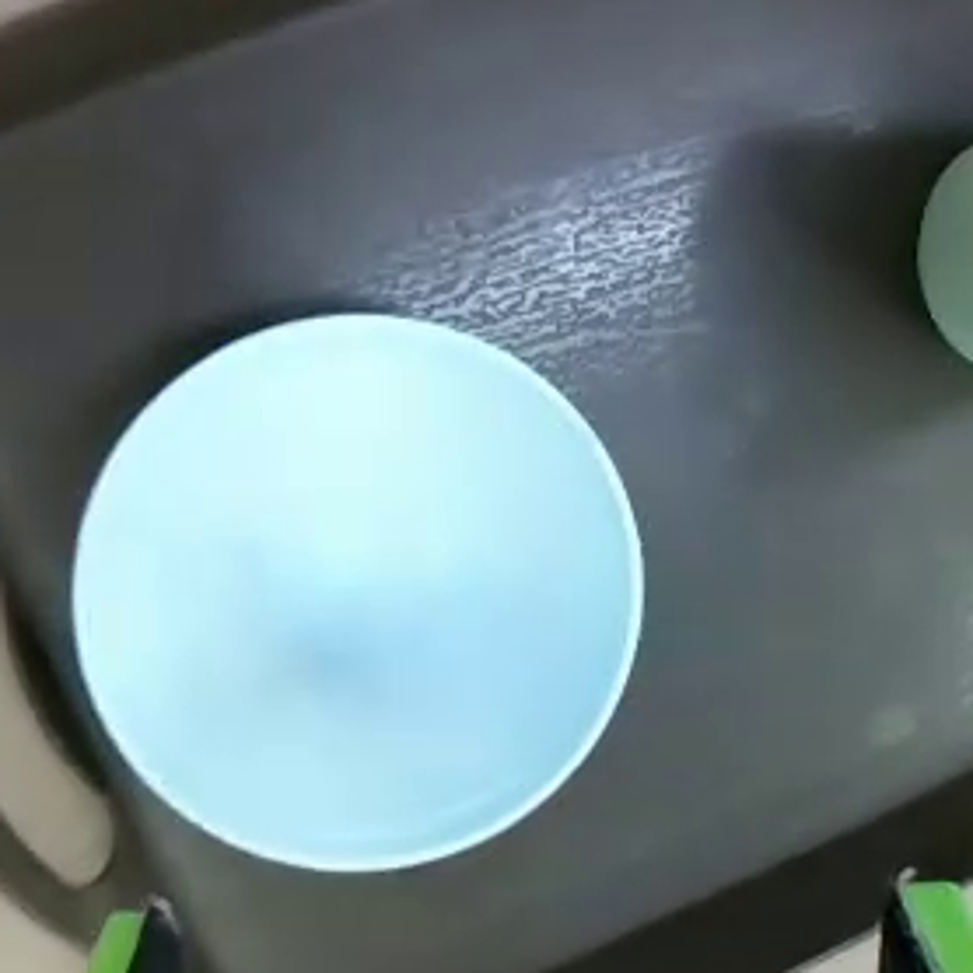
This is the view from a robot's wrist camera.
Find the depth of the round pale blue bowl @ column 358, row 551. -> About 28.0 centimeters.
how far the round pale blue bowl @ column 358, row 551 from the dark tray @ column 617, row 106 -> About 12.1 centimeters.
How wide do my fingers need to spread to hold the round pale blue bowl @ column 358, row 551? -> About 11.4 centimeters.
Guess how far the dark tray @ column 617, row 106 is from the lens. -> About 29.1 centimeters.
